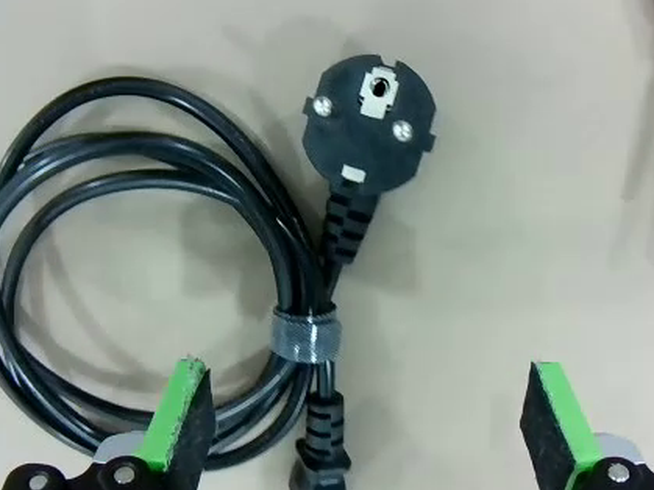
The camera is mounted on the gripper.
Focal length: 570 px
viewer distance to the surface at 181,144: 6.3 inches
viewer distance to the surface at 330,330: 6.7 inches
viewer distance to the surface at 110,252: 7.1 inches
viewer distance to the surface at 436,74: 6.6 inches
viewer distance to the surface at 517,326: 7.5 inches
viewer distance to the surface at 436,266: 7.2 inches
